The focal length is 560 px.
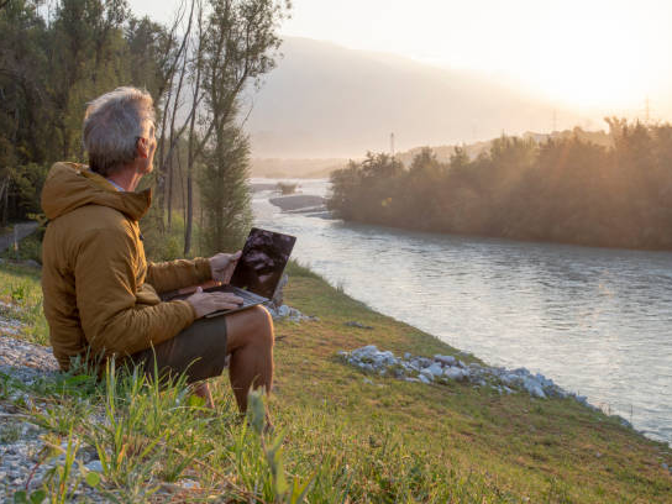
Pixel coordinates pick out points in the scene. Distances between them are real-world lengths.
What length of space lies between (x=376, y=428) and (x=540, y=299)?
1606cm

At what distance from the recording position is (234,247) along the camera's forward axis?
17113 millimetres

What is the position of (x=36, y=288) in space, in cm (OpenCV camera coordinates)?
(-582, 71, 1082)

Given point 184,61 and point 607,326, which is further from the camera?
point 184,61

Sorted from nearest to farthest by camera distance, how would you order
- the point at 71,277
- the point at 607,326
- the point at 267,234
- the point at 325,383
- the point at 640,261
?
1. the point at 71,277
2. the point at 267,234
3. the point at 325,383
4. the point at 607,326
5. the point at 640,261

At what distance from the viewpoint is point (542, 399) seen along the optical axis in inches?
357

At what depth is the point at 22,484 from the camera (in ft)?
6.01

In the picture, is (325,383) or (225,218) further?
(225,218)

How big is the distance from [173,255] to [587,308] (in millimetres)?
13235

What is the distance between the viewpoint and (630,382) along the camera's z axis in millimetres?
11117

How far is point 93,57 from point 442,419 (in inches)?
760

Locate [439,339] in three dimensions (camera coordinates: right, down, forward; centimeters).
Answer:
(247, 209, 1354)

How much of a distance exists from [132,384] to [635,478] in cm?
594

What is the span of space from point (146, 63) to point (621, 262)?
25.1 meters

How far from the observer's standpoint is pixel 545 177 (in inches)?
1608

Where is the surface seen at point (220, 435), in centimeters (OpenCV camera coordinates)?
(-55, 87, 266)

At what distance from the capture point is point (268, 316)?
2.97 metres

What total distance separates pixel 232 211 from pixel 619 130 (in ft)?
101

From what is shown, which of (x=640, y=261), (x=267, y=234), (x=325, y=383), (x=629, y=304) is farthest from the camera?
(x=640, y=261)

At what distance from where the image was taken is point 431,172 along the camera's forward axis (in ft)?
172

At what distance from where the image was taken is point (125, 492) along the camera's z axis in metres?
1.77

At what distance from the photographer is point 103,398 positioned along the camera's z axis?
2633mm

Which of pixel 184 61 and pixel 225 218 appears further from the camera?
pixel 184 61
